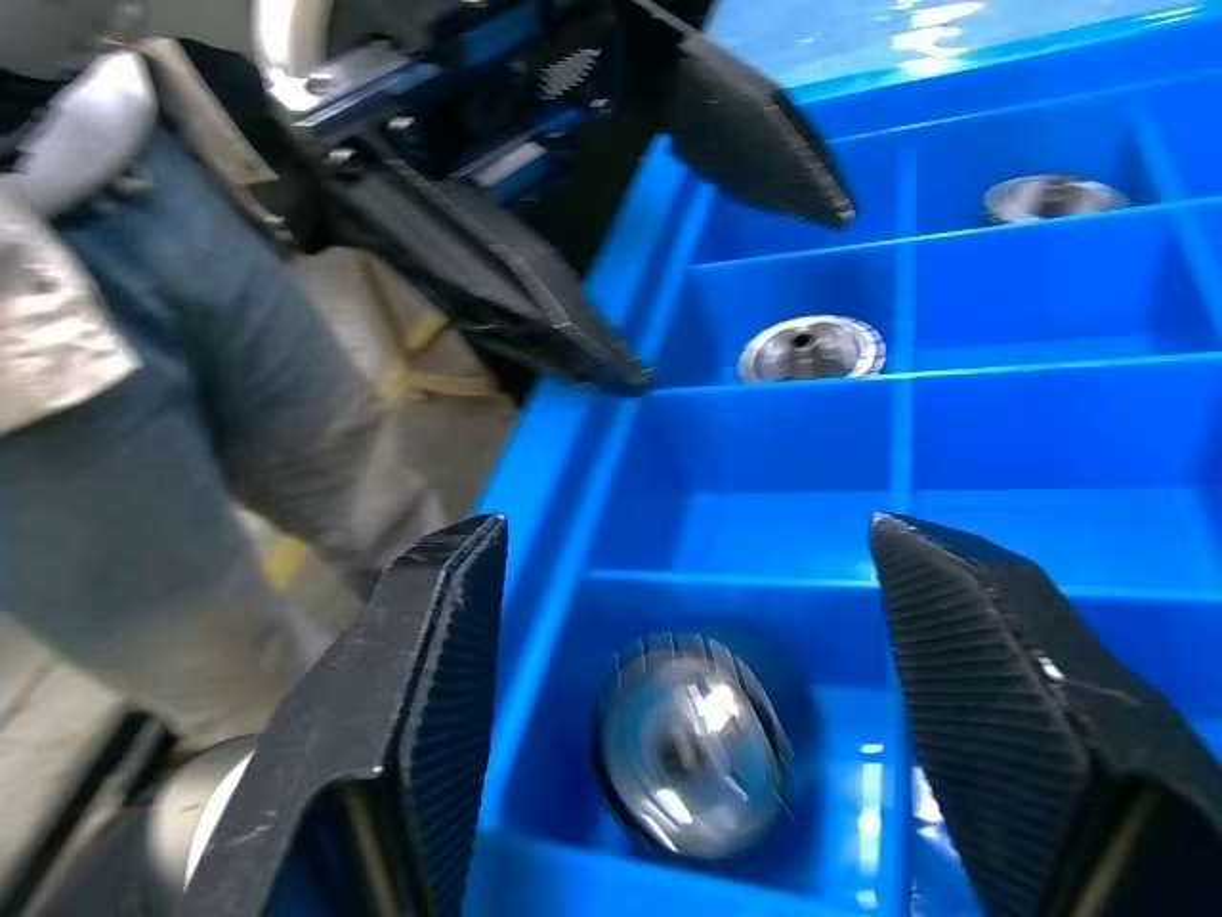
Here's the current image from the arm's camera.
Operator: Width of the roller please.
Robot: Close to 2.9 centimeters.
